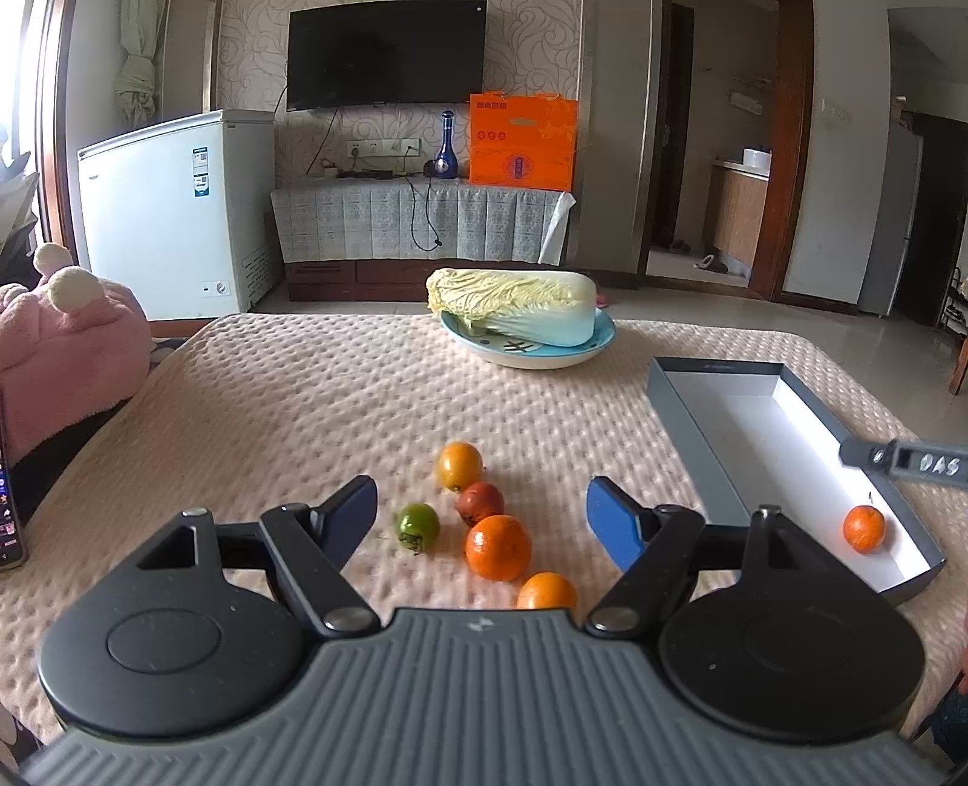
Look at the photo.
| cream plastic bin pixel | Not in the image. |
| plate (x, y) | <527, 357> |
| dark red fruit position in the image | <480, 503> |
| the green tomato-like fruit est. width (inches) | 1.0 |
